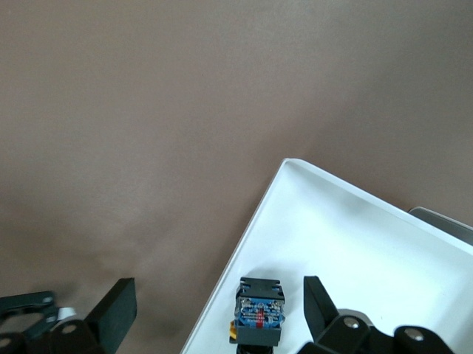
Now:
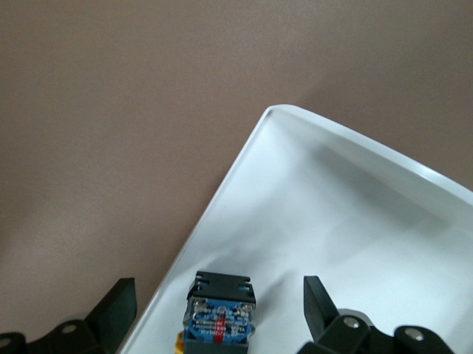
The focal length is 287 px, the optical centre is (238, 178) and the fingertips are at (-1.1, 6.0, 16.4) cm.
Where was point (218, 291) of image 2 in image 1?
[257, 292]
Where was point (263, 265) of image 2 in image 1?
[289, 271]
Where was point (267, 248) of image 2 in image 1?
[291, 258]
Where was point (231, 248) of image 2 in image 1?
[265, 260]
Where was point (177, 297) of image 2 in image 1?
[228, 295]
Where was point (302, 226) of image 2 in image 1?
[316, 241]
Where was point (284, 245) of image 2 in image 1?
[304, 255]
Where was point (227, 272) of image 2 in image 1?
[262, 277]
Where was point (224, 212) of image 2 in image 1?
[257, 234]
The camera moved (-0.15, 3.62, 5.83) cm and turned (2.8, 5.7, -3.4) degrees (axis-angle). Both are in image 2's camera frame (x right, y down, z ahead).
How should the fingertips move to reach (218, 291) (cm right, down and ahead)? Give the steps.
In image 1: (257, 292)
Lens distortion: small
Corrected for the turn = (257, 292) rotated by (-2.8, -5.7, 3.4) degrees = (221, 309)
Shift in y = 309 - 291 = 18 px
Pixels from centre = 309 - 178 = 131 px
Depth = (focal length × move down - pixels from centre × move ahead) / shift = (287 × 3.62 - 131 × 5.83) / 18 = (1038.94 - 763.73) / 18 = 275.21 / 18 = 15.3 cm
Right of the camera = (x - centre x) × depth / focal length = (218 - 238) × 15.3 / 287 = -1.1 cm
Down from the camera = (y - centre y) × depth / focal length = (291 - 178) × 15.3 / 287 = 6.0 cm
From the fingertips = (right, down, depth) - fingertips = (-1.1, 6.0, 15.3) - (-1.1, 6.0, 16.4) = (0.0, 0.0, -1.1) cm
Would closing now pinch that exact spot? yes
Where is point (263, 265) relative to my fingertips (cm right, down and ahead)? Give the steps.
In image 1: (289, 271)
Lens distortion: small
Corrected for the turn = (289, 271) rotated by (-2.8, -5.7, 3.4) degrees = (255, 288)
Shift in y = 288 - 265 = 23 px
Pixels from centre = 288 - 178 = 110 px
Depth = (focal length × move down - pixels from centre × move ahead) / shift = (287 × 3.62 - 110 × 5.83) / 23 = (1038.94 - 641.3) / 23 = 397.64 / 23 = 17.3 cm
Right of the camera = (x - centre x) × depth / focal length = (263 - 238) × 17.3 / 287 = 1.5 cm
Down from the camera = (y - centre y) × depth / focal length = (265 - 178) × 17.3 / 287 = 5.2 cm
From the fingertips = (right, down, depth) - fingertips = (1.5, 5.2, 17.3) - (-1.1, 6.0, 16.4) = (2.6, -0.8, 0.9) cm
Would closing now pinch that exact spot? maybe
